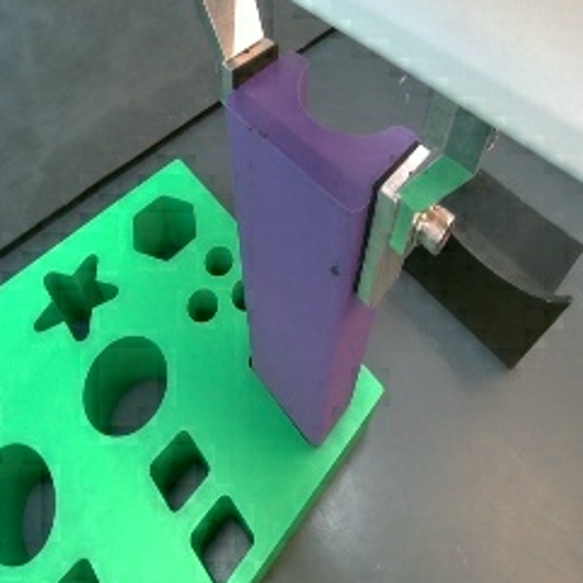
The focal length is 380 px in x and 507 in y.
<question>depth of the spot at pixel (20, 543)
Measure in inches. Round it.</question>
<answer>9</answer>
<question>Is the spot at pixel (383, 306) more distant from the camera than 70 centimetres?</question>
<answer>No.</answer>
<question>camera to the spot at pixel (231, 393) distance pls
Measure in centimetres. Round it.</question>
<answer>24</answer>
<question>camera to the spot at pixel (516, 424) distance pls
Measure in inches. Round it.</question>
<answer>11</answer>
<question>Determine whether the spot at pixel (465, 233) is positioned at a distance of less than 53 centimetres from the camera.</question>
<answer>Yes.</answer>
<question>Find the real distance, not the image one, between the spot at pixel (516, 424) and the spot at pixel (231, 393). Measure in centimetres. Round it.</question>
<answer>22</answer>
